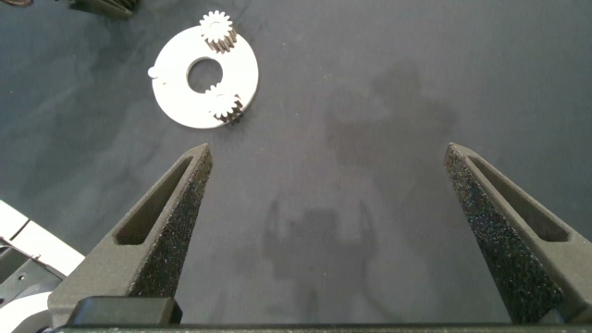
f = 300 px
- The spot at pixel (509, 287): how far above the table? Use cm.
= 27.5
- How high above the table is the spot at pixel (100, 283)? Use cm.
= 30.1
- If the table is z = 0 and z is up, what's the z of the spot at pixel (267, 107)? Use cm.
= 0.0
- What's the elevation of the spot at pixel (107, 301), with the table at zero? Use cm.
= 30.6
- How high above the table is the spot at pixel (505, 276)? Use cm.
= 27.4
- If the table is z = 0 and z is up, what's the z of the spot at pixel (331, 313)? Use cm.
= 0.0
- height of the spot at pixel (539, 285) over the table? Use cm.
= 28.8
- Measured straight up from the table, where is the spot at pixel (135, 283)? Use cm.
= 29.9
